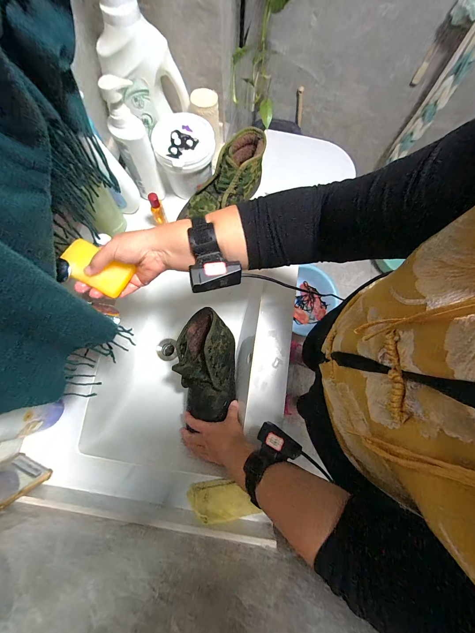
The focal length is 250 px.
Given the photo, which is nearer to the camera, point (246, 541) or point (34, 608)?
point (34, 608)

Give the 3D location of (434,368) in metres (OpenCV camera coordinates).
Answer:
(0.150, 0.039, 0.191)

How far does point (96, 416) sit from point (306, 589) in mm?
458

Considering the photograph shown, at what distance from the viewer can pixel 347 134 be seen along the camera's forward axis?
1.409 meters

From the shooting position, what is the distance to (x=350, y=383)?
0.313m

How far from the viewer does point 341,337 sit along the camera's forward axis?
1.173 ft

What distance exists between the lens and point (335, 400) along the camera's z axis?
375mm

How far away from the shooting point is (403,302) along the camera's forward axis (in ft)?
0.787

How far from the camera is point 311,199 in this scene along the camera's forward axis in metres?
0.321

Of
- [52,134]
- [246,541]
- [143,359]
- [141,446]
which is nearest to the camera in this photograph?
[52,134]

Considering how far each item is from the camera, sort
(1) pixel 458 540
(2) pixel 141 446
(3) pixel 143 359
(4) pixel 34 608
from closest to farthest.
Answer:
(1) pixel 458 540, (4) pixel 34 608, (2) pixel 141 446, (3) pixel 143 359

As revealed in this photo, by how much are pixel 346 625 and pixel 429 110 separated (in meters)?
1.651

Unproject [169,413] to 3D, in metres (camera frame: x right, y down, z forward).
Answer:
(-0.158, 0.227, 0.585)

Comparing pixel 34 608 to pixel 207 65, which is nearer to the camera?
pixel 34 608

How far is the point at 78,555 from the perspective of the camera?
0.326m

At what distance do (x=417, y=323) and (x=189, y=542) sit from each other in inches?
17.24

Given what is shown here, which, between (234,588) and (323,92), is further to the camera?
(323,92)

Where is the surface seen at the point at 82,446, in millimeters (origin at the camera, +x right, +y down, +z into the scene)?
(-298, 249, 481)

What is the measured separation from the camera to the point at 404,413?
0.740 feet

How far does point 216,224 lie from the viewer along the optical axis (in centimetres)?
33.5

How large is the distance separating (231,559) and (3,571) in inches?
10.83

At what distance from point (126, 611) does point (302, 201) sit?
19.66 inches

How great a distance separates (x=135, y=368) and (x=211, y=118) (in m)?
0.603
